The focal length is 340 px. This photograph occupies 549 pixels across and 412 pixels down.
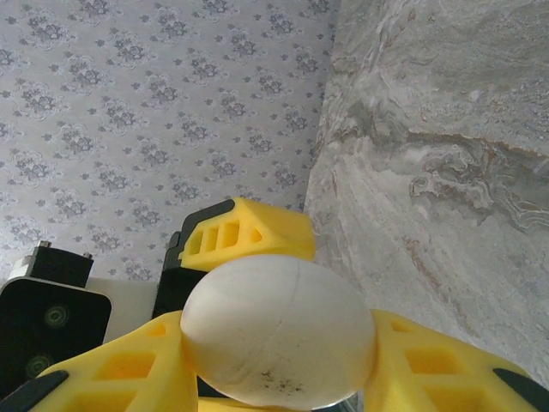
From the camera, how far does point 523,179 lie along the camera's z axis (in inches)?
9.60

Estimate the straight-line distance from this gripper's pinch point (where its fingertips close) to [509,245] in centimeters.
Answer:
23.2

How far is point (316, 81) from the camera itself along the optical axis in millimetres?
678

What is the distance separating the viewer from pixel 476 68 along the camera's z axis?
0.298 meters

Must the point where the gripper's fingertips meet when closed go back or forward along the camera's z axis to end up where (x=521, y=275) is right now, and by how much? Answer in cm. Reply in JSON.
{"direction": "forward", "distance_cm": 14.3}

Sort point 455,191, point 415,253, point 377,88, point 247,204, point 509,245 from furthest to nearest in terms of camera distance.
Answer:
point 377,88 → point 415,253 → point 455,191 → point 509,245 → point 247,204

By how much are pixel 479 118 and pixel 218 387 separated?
12.14 inches

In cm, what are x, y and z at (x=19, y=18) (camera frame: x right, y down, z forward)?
(-41.2, -30.2, 53.5)

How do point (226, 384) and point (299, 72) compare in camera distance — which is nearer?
point (226, 384)

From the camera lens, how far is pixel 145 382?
0.198ft

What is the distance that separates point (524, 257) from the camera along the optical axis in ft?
0.773

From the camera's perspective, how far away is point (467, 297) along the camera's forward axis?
276 mm

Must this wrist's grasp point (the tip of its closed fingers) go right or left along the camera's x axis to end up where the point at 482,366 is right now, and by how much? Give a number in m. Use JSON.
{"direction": "right", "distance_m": 0.038}

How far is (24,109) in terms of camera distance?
1.823ft

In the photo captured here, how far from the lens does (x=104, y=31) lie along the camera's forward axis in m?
0.568

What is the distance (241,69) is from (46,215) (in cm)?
44.1

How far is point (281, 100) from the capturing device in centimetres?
66.8

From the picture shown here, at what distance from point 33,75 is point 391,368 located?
69.4cm

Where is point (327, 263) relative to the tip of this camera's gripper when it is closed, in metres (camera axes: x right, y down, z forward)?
(0.080, 0.056, 0.437)

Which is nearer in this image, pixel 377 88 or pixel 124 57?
pixel 377 88

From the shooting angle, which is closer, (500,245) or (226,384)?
(226,384)

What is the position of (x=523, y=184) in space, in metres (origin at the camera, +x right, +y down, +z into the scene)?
(0.182, -0.016, 0.243)

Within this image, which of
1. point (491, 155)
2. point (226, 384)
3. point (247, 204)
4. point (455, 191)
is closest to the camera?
point (226, 384)

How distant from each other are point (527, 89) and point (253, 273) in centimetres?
28.1

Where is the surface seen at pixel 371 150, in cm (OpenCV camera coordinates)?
(12.9, -7.5, 44.9)

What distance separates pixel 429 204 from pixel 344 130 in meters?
0.237

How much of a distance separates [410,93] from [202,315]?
0.386 meters
